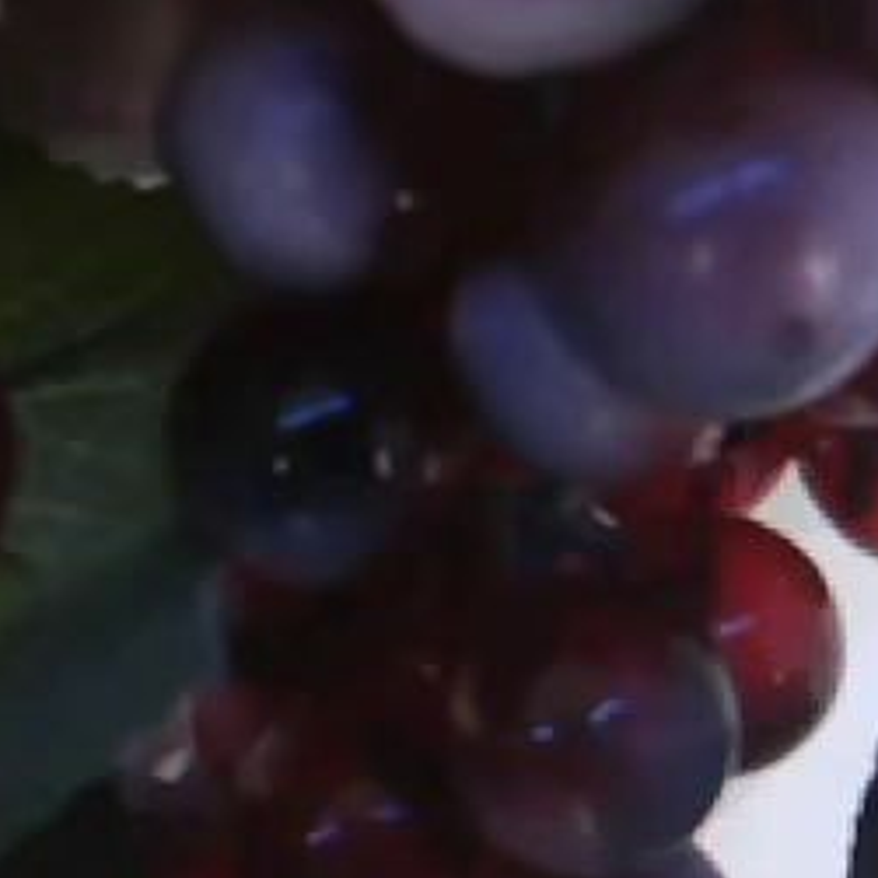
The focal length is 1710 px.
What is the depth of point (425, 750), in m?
0.11
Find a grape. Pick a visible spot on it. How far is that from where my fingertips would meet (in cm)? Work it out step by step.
Where the fingertips would meet: pixel (487, 789), depth ≈ 12.1 cm
Grape: pixel (533, 358), depth ≈ 9.9 cm
Ahead = object depth - fingertip depth = 9.9 - 12.1 = -2.2 cm
Right of the fingertips ≈ 0.3 cm
Down from the fingertips ≈ -3.0 cm
Total distance = √(ahead² + right² + down²) = √((-2.2)² + 0.3² + (-3.0)²) = 3.7 cm
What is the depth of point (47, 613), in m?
0.11
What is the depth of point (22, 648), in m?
0.11
